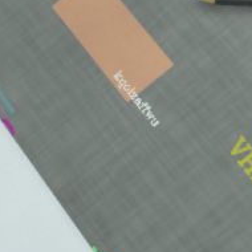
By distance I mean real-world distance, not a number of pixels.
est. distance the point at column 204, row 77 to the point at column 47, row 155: 10.5 cm
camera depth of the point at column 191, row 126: 28.7 cm
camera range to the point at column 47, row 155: 29.9 cm
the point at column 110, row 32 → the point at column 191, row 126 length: 7.6 cm
